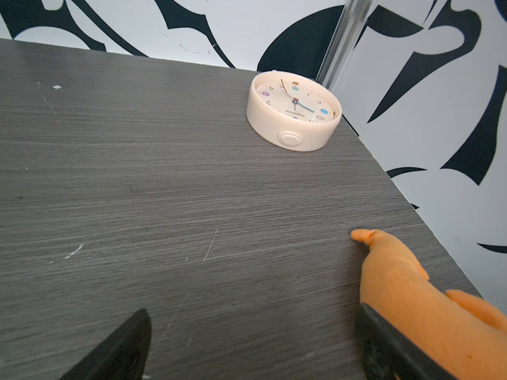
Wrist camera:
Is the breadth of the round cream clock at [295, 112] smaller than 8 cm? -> No.
